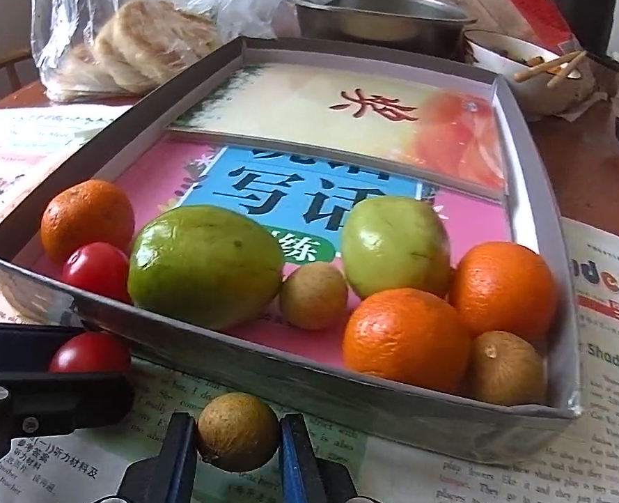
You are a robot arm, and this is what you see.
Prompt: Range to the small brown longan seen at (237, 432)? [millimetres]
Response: 102 mm

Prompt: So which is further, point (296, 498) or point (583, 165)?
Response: point (583, 165)

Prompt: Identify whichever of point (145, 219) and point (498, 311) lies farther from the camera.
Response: point (145, 219)

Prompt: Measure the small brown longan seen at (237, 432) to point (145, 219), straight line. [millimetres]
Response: 132 mm

